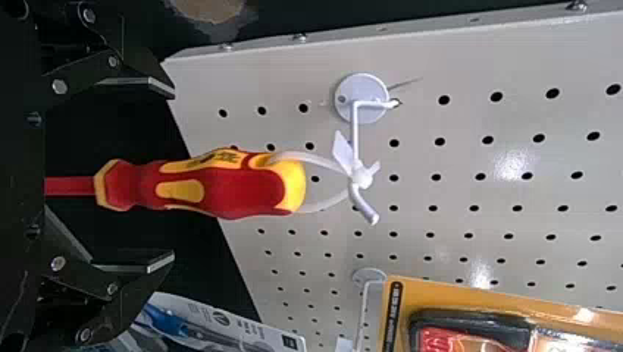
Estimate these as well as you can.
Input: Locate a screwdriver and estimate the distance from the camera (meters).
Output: (250, 188), 0.133 meters
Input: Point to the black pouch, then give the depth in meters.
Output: The camera can't see the black pouch from here.
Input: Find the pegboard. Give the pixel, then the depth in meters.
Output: (454, 77), 0.183 meters
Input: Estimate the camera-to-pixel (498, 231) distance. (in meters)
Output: 0.245 meters
